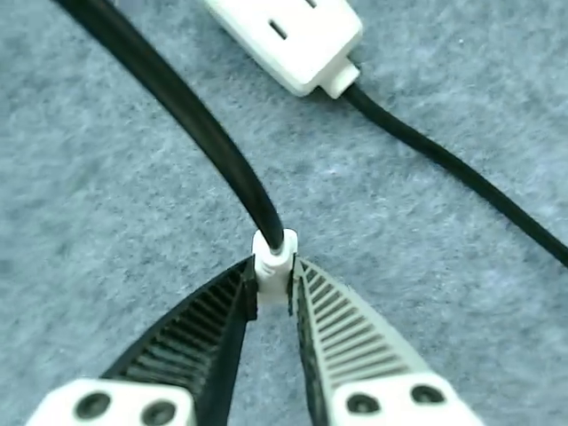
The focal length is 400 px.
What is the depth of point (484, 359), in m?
0.144
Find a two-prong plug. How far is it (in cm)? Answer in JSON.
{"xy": [272, 256], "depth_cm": 12.0}
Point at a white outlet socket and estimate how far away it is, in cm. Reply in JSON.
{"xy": [286, 34], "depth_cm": 11.2}
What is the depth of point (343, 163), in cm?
13.5
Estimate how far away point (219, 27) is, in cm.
13.1
